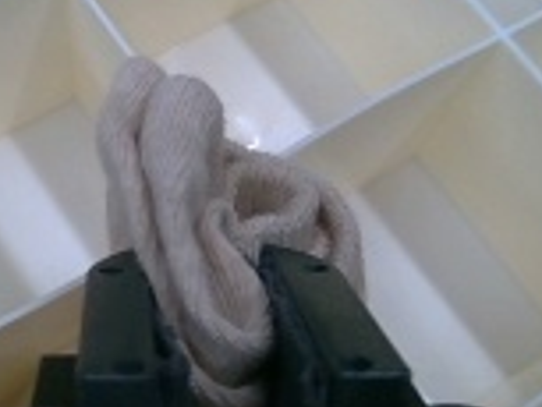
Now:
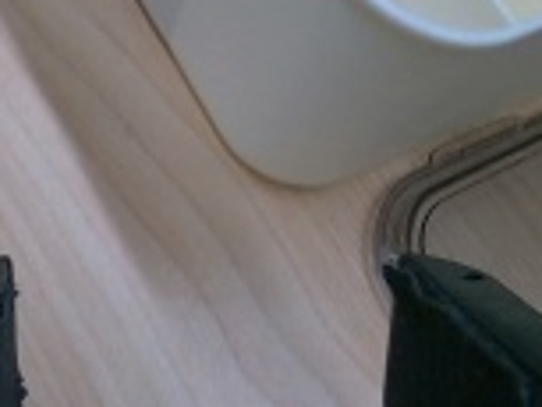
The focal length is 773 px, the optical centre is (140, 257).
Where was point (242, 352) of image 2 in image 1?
out of view
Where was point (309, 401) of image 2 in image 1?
out of view
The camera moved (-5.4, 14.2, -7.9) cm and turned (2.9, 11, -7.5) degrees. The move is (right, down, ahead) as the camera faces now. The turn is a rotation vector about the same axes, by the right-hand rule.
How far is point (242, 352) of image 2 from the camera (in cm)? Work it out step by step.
Match in image 1: out of view, so can't triangulate
Depth: about 19.4 cm
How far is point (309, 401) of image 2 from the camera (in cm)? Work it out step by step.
Match in image 1: out of view, so can't triangulate
Depth: about 19.3 cm
